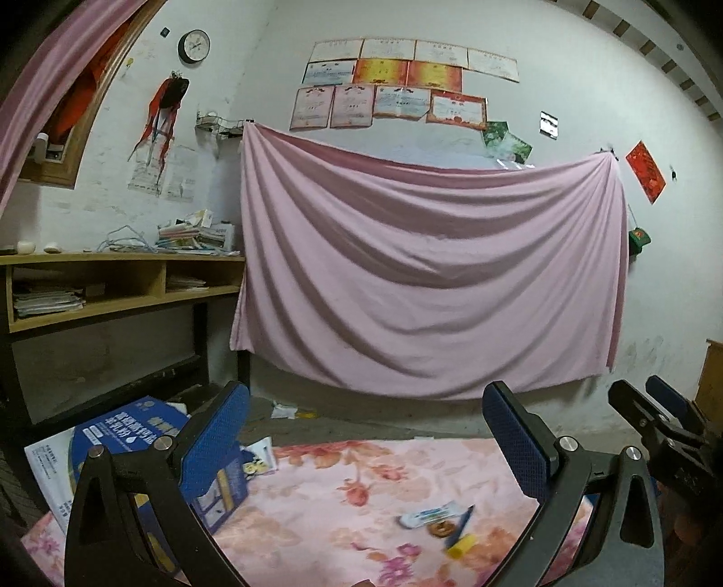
Of the point at x=322, y=298 and the wrapper seen at x=427, y=517, the lower depth value goes to the wrapper seen at x=427, y=517.
From the viewpoint of this photo, the point at x=416, y=159 is one hundred five centimetres away.
The point at x=225, y=151 is at a depth of one hundred seventeen centimetres.
Out of the point at x=237, y=374 and the point at x=335, y=335, the one further from the camera is the point at x=237, y=374.
Looking through the camera, the point at x=533, y=434 is about seven centimetres away.
The point at x=335, y=335 and the wrapper seen at x=427, y=517 are eighty-eight centimetres apart.
